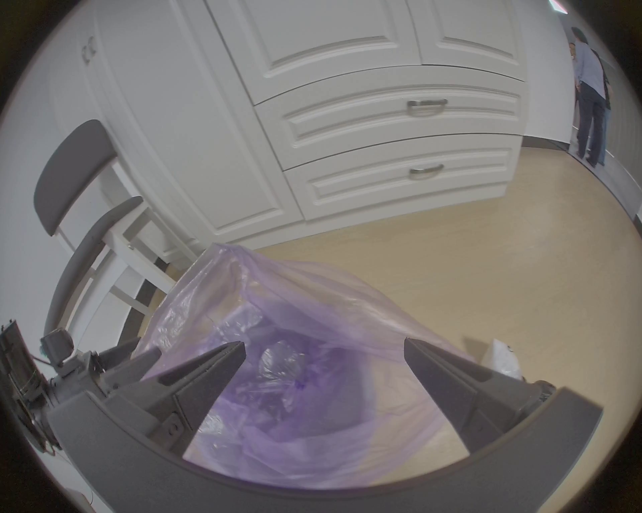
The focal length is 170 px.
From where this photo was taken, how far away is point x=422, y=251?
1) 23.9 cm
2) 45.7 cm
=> 2) 45.7 cm
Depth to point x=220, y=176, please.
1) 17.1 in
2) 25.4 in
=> 1) 17.1 in
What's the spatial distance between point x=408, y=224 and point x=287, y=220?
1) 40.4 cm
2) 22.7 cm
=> 1) 40.4 cm
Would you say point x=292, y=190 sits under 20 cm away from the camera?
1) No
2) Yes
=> 1) No
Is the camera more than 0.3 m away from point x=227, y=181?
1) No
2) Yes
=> 2) Yes
